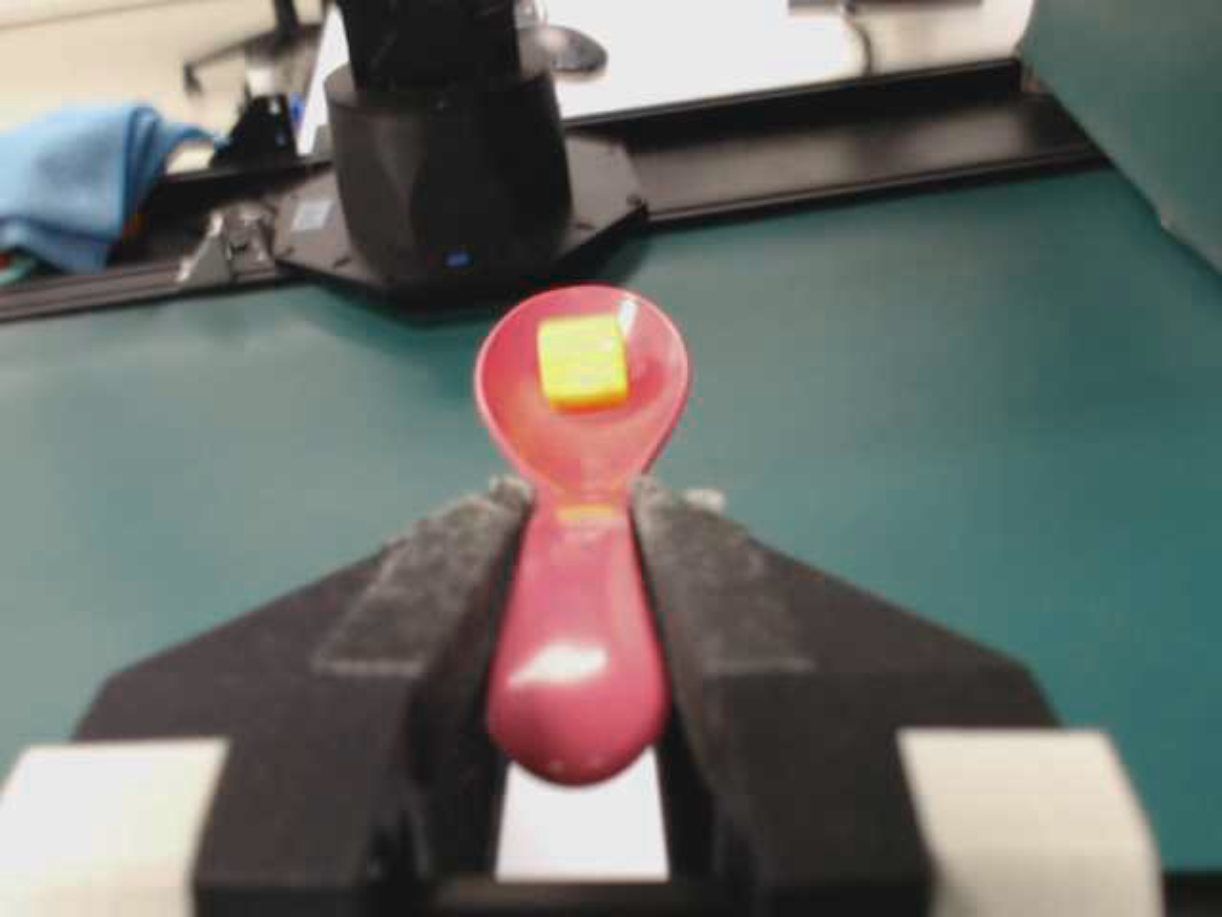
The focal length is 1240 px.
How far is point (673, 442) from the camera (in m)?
0.516
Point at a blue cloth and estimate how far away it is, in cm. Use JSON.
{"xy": [79, 170], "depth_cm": 68.5}
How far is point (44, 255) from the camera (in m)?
0.671
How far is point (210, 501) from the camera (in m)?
0.507
